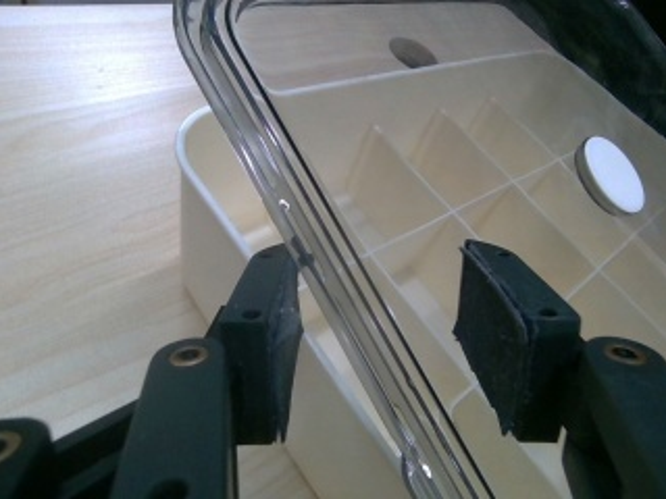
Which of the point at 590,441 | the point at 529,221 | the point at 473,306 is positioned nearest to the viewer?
the point at 590,441

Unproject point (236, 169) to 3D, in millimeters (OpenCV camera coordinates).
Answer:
(-41, -34, 192)

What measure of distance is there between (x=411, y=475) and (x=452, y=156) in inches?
8.56

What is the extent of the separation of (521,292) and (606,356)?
0.02 metres

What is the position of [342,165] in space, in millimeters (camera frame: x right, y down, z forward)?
(5, -45, 244)

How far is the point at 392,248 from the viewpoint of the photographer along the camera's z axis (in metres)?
0.20

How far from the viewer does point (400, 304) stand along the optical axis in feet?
0.58

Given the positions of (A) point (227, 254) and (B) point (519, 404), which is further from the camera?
(A) point (227, 254)

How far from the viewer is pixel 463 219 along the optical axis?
23.4 centimetres

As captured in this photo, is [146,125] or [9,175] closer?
[9,175]

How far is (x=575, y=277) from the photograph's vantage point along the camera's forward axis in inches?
9.28

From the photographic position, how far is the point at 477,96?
0.29m

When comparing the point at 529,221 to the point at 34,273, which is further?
the point at 529,221

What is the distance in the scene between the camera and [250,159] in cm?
9.3

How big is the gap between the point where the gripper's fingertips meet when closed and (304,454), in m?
0.08

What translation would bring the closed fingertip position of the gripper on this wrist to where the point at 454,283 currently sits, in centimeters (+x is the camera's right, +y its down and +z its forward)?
(5.1, 1.0, 11.4)

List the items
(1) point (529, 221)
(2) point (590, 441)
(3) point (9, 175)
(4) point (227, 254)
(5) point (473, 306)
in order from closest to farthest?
(2) point (590, 441), (5) point (473, 306), (4) point (227, 254), (3) point (9, 175), (1) point (529, 221)

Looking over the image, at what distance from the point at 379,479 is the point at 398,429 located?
44mm

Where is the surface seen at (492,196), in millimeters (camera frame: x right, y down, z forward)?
(85, -28, 242)

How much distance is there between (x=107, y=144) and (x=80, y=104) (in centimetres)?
3.3

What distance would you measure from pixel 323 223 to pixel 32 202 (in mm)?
176

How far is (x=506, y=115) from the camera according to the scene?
0.987 ft

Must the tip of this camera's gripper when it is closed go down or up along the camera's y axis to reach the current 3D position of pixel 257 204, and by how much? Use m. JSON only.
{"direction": "up", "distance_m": 0.029}

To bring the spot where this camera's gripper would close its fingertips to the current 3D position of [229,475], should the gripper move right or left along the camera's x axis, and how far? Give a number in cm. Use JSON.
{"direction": "left", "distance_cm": 2.2}

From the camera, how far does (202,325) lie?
0.639ft

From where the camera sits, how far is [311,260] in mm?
92

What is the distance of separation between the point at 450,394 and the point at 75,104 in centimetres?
23.7
